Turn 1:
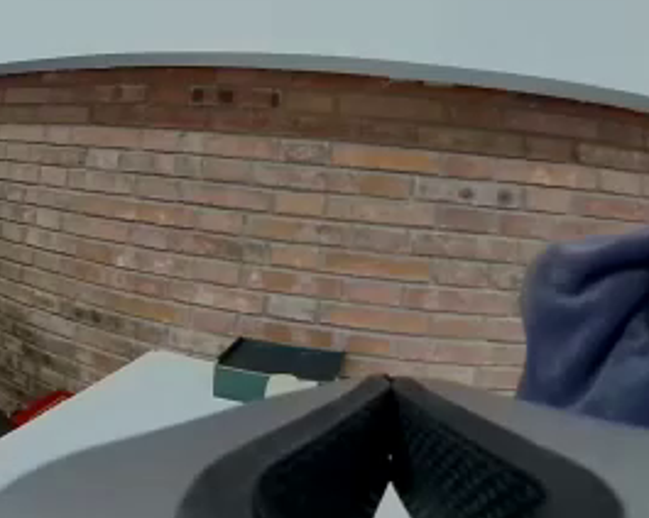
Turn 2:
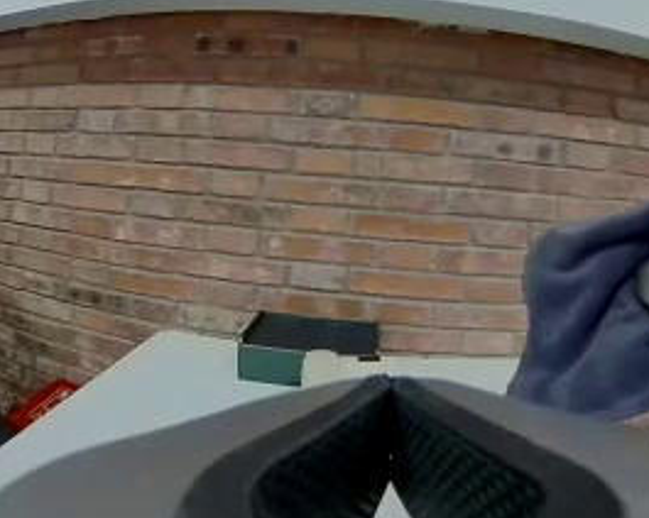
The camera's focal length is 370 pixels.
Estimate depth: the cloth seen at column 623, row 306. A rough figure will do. Somewhere near 163 mm.
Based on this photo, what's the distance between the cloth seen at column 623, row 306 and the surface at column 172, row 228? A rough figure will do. About 806 mm, straight-line.
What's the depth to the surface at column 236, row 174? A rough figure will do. Somewhere near 750 mm.
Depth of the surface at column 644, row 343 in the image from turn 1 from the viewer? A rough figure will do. The camera is 138 mm from the surface at column 644, row 343 in the image from turn 1.
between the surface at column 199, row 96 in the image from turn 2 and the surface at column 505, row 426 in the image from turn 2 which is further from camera The surface at column 199, row 96 in the image from turn 2 is farther.
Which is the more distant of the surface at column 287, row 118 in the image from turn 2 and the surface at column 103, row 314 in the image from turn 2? The farther one is the surface at column 103, row 314 in the image from turn 2.
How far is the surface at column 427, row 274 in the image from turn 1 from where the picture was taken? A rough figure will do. The depth is 785 mm.
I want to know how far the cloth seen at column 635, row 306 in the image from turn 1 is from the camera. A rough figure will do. Depth: 143 mm.
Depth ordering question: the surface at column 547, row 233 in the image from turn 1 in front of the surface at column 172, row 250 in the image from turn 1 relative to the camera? Yes
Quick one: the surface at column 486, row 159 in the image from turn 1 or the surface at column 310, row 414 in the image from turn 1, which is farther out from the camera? The surface at column 486, row 159 in the image from turn 1 is farther.
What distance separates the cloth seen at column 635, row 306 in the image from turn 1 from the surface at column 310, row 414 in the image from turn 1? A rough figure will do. I get 166 mm.
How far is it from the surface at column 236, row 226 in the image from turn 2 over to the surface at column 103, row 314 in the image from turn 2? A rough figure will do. Just about 422 mm.
